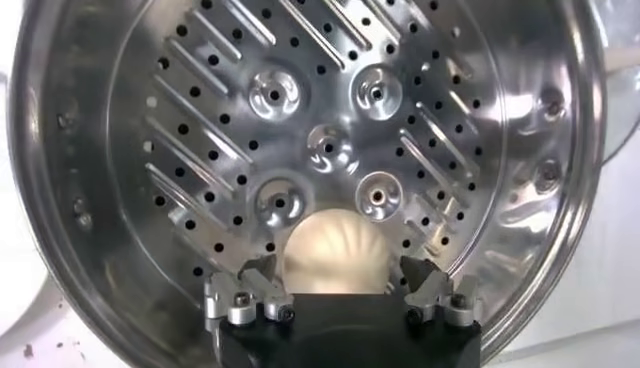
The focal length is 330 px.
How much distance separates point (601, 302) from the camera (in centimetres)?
51.2

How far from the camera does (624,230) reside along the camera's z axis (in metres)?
0.50

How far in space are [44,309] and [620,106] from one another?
76.5cm

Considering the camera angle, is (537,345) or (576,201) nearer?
(576,201)

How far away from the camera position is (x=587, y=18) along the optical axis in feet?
0.72

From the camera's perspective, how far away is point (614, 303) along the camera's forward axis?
1.700 ft

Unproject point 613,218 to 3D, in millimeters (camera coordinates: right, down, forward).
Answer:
(441, 50, 494)

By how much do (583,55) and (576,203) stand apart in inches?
3.92

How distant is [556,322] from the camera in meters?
0.50

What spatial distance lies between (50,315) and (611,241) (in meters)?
0.75

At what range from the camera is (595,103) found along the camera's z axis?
7.73 inches

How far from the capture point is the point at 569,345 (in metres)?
0.48

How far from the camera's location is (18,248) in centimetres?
32.3

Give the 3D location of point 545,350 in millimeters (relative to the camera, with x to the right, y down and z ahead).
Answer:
(320, 238, 468)

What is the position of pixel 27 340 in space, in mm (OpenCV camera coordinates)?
(-311, 163, 342)

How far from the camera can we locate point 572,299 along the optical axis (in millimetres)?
498

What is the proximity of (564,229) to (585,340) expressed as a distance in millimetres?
390

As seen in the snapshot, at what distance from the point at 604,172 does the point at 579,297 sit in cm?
19.4

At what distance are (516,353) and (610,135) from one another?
34.3cm
